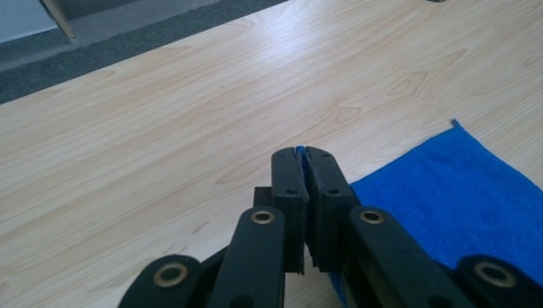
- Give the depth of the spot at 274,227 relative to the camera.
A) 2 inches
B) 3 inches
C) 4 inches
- B
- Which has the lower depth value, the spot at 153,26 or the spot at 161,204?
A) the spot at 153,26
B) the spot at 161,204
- B
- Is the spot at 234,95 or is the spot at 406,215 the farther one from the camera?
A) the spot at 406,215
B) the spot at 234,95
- B
